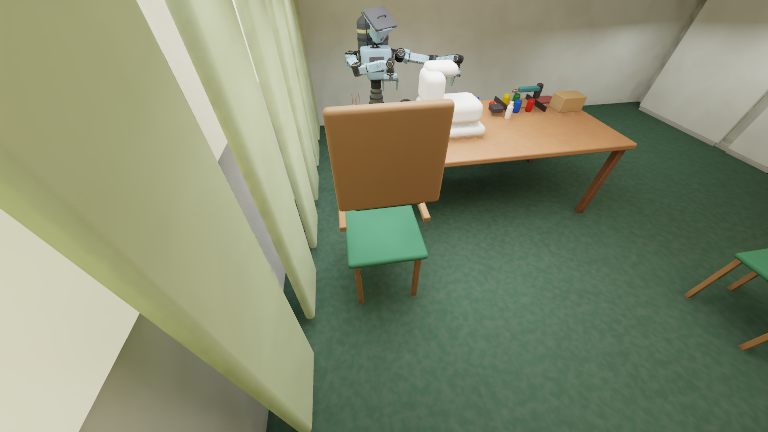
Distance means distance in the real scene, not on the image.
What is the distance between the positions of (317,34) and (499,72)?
247.0cm

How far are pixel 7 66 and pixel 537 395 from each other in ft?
6.898

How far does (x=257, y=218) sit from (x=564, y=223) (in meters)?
2.550

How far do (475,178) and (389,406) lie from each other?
229.9cm

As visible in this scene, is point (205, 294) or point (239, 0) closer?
point (205, 294)

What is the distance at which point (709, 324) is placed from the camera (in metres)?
1.803

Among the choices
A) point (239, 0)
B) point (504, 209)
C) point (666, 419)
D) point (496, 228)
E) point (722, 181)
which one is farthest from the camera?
point (722, 181)

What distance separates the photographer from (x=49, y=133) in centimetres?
30.8

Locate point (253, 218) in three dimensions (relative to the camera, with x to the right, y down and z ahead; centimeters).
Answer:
(-75.7, 1.4, 157.9)

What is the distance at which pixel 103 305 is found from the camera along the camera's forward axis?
1.906 feet

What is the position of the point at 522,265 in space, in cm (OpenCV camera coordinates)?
(109.5, 39.1, 215.2)

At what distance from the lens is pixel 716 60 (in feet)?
10.855

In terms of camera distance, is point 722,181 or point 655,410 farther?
point 722,181

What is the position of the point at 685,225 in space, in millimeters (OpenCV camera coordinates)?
(2715, 86, 2453)

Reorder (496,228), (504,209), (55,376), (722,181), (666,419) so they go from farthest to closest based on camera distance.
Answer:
(722,181), (504,209), (496,228), (666,419), (55,376)

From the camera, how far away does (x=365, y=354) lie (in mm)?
1683

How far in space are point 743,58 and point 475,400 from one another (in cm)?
480.7

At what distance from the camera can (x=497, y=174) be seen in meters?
3.033

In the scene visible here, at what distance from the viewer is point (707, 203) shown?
2.663 m

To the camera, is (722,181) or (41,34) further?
(722,181)

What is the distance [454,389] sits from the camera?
1.545m

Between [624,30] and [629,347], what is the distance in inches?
166.43

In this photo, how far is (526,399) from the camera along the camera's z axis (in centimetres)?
150.9
